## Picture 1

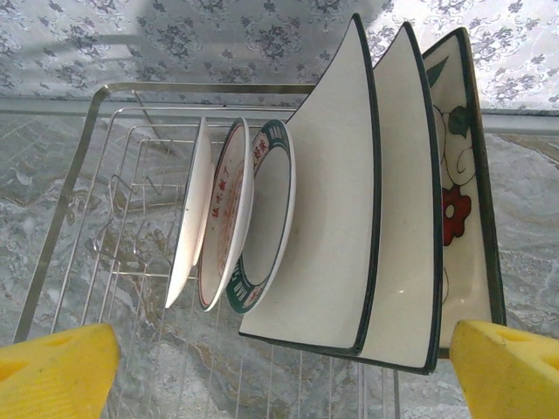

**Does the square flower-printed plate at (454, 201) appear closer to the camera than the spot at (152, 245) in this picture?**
yes

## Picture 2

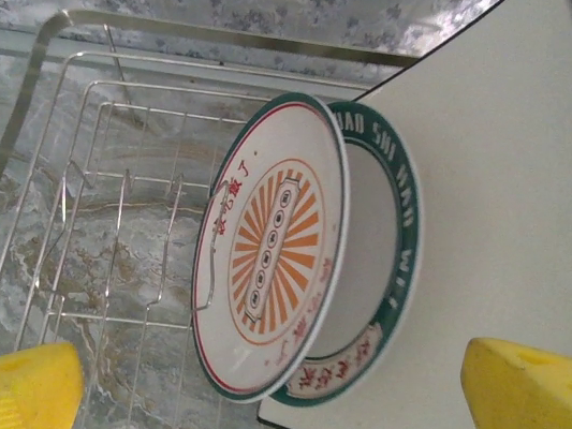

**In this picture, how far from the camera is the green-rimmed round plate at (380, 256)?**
Roughly 0.212 m from the viewpoint.

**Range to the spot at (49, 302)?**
0.314 m or so.

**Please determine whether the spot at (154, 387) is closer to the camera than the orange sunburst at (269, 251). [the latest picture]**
no

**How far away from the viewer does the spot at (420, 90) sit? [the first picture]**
Roughly 0.209 m.

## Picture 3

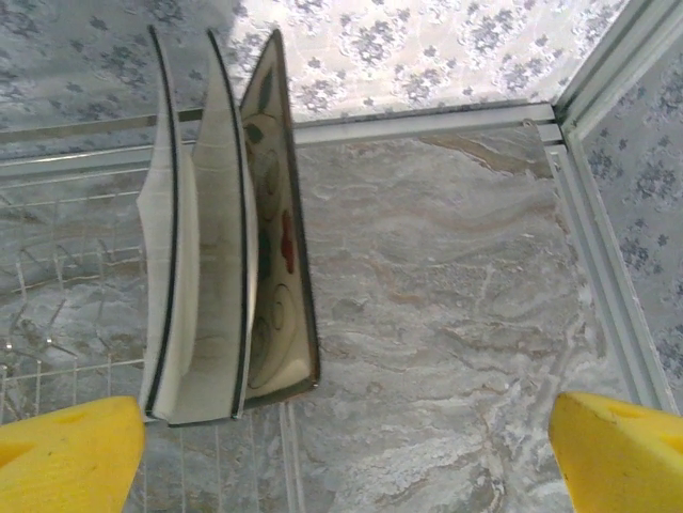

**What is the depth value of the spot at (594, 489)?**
Close to 0.079 m.

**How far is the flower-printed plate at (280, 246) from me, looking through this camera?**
0.251 m.

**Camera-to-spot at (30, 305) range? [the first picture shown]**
0.296 m from the camera.

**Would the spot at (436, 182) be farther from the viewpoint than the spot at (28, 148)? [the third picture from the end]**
no

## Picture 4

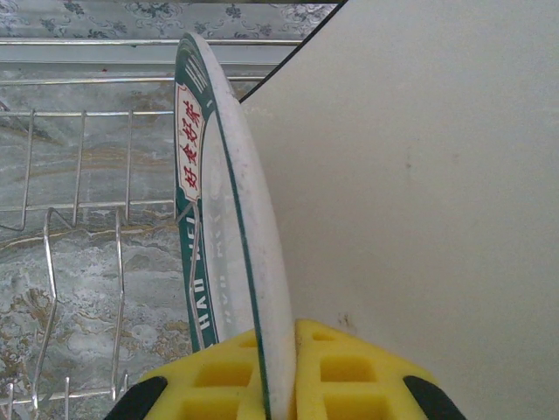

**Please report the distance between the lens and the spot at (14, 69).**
Roughly 0.249 m from the viewpoint.

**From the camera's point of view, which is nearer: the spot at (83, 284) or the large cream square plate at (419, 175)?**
The large cream square plate at (419, 175) is nearer the lens.

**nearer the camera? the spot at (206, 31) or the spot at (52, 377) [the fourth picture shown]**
The spot at (52, 377), by the look of it.

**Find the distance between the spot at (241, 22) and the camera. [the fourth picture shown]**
0.266 m or so.

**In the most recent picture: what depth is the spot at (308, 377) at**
About 0.063 m from the camera.

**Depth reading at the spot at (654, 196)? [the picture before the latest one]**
Maybe 0.425 m.

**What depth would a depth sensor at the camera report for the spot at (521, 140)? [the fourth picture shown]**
0.077 m from the camera.

